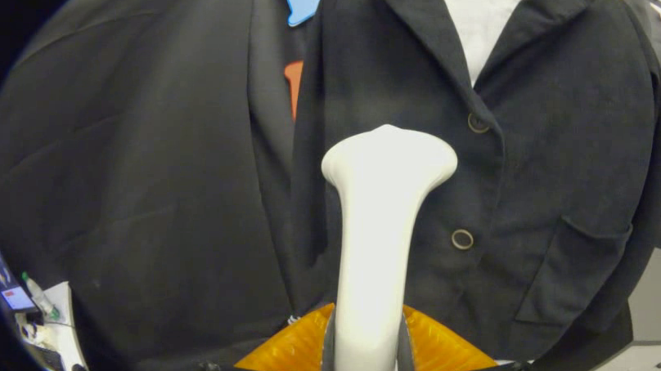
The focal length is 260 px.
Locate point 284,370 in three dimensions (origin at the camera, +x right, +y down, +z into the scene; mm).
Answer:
(-20, 73, 69)

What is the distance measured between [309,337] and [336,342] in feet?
0.040

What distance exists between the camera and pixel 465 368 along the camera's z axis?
59 mm

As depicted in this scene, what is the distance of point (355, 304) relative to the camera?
102 mm

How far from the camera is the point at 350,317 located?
0.327 ft

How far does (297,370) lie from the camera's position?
0.069 m

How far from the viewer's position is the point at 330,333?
3.89 inches

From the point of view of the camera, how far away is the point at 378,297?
4.01 inches

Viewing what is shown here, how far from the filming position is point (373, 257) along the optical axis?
112 millimetres

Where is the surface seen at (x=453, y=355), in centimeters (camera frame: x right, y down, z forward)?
(4.3, 7.2, 6.9)

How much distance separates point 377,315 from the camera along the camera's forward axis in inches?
3.82

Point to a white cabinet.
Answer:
(645, 362)
